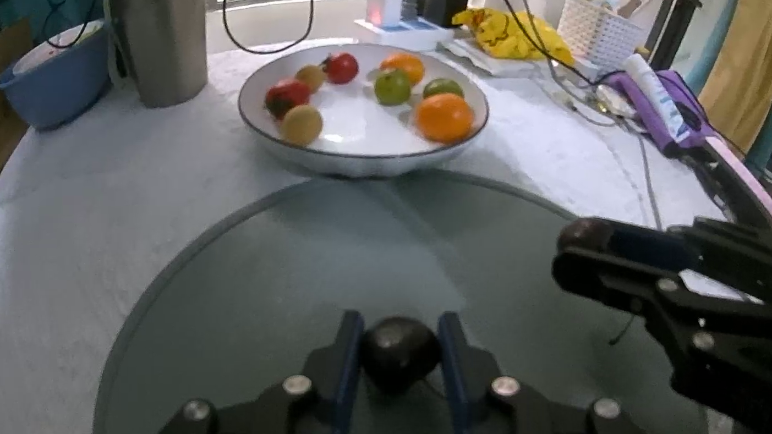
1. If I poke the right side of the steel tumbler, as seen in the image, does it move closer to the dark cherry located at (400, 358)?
No
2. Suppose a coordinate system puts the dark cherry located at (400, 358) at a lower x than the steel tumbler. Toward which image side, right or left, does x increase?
Left
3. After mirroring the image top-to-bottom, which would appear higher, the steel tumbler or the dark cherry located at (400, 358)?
The dark cherry
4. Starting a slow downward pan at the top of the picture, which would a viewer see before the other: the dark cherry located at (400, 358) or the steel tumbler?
The steel tumbler
